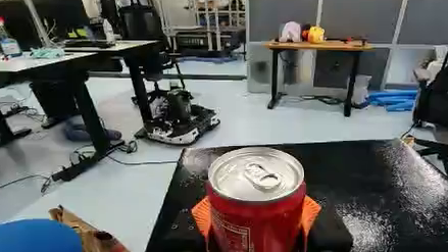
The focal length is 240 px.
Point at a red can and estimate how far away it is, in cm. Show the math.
Location: (255, 188)
Opposite edges: (213, 231), (298, 231)
Apparent size = 298 - 213 = 85 px
Actual size ≈ 4.9 cm
Depth = focal length × actual size / apparent size = 240 × 4.9 / 85 = 13.8 cm
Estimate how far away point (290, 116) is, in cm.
273.6
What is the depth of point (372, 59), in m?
2.856
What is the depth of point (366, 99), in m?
2.973
